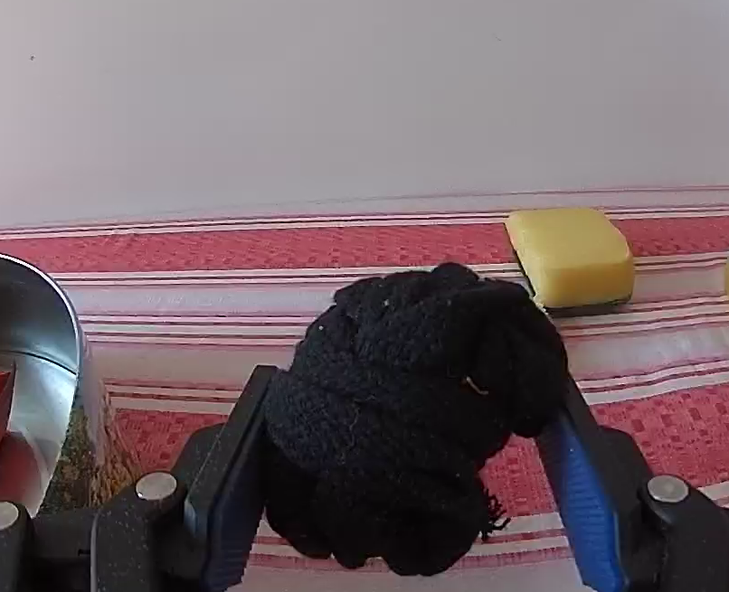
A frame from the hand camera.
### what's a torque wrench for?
It tightens a bolt or nut to a specific torque.

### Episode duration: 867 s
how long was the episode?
867 s

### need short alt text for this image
Gripper with black knitted fabric between its jaws above a red and white striped cloth.

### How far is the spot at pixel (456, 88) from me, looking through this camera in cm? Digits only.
35.4

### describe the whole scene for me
A gripper with two jaws is over a surface covered by a red and white striped cloth, with a bunched black knitted item between the jaws. A yellow block with a dark underside sits behind it, and part of a shiny metal container shows on the left. The background is a plain pale surface.

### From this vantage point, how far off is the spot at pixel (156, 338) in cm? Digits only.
27.0

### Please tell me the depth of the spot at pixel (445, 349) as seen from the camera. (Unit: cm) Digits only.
9.1

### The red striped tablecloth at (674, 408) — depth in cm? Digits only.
20.6

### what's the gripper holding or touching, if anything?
It has a bunched-up black knitted fabric item between its jaws.

